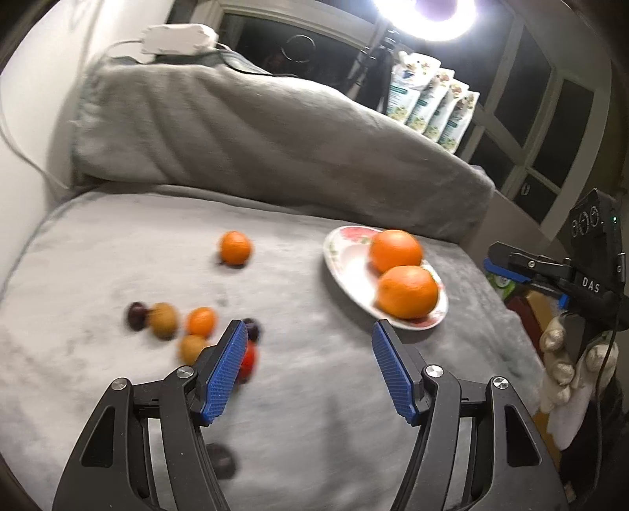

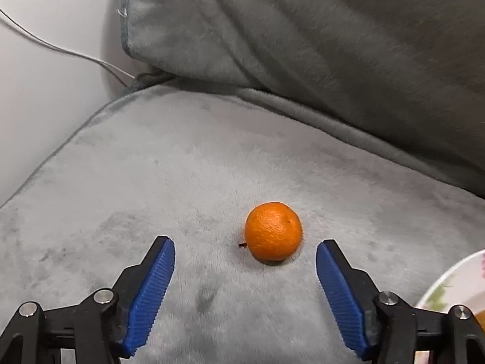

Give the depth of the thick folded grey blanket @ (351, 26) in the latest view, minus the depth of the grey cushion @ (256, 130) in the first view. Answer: -0.117 m
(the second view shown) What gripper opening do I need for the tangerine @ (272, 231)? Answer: 0.037 m
